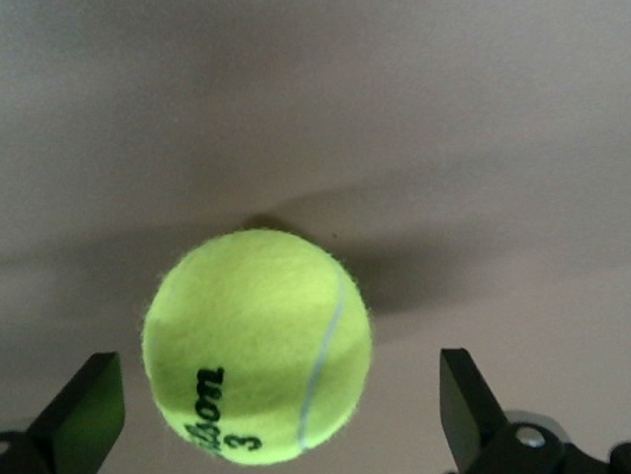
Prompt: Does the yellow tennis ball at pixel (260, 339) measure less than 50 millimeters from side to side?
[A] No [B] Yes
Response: [A]

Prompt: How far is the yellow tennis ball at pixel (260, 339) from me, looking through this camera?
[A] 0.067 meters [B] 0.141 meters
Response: [B]

